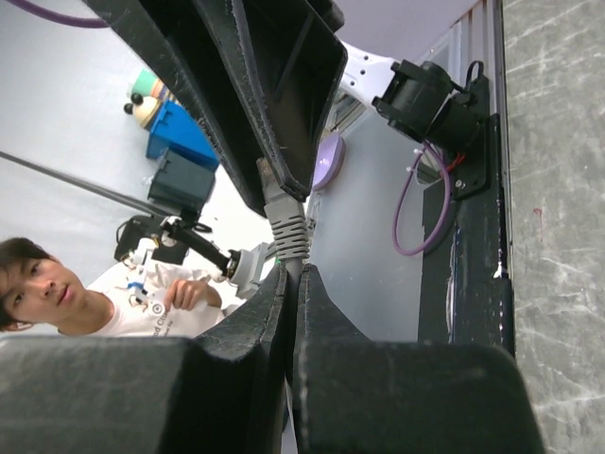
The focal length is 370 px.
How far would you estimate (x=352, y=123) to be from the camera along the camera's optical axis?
966 millimetres

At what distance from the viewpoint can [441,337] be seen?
435 mm

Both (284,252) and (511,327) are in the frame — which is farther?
(511,327)

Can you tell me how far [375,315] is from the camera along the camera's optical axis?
56.3 centimetres

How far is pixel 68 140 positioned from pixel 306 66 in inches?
103.20

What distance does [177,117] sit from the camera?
2360mm

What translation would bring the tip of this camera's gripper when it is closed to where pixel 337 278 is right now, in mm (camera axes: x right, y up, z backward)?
(59, -85, -571)

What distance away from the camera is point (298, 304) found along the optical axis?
0.322 ft

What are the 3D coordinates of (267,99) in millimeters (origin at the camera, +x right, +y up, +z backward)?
(-15, 44, -132)

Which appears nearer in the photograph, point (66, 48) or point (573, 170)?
point (573, 170)

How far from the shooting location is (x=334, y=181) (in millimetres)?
924

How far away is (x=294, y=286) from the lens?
0.390ft

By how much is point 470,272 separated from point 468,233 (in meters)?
0.054

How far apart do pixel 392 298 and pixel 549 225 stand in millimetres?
235

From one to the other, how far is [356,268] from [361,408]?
2.115 ft

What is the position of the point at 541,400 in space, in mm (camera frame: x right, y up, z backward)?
(200, -151, -317)

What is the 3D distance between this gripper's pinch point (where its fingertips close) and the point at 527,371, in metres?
0.300

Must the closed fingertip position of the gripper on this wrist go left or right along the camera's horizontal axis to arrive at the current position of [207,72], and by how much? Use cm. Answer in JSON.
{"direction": "left", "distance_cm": 3.4}

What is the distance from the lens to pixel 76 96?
234.0cm

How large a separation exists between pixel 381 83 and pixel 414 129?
0.070 metres

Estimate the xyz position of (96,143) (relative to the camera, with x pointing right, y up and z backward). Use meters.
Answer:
(-1.345, 0.517, -2.334)

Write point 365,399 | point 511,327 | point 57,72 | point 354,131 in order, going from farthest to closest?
point 57,72 → point 354,131 → point 511,327 → point 365,399

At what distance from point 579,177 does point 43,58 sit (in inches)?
115.26

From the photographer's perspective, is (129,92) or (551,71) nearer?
(551,71)

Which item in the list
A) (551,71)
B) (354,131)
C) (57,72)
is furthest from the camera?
(57,72)

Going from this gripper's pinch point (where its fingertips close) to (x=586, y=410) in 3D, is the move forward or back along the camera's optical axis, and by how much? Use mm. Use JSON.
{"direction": "forward", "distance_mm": 137}

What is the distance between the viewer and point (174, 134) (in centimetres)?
233.9
